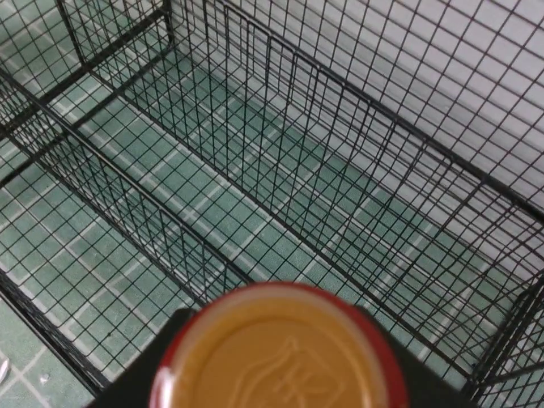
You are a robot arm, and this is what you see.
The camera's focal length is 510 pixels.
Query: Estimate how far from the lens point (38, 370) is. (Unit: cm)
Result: 34.8 cm or so.
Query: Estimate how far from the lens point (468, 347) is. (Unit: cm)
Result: 35.6 cm or so.
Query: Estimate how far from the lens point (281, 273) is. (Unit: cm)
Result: 38.2 cm or so.
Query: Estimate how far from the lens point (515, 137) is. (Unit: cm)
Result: 31.9 cm or so.
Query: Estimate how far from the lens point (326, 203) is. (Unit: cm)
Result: 39.9 cm or so.
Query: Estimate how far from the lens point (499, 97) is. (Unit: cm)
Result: 31.3 cm or so.
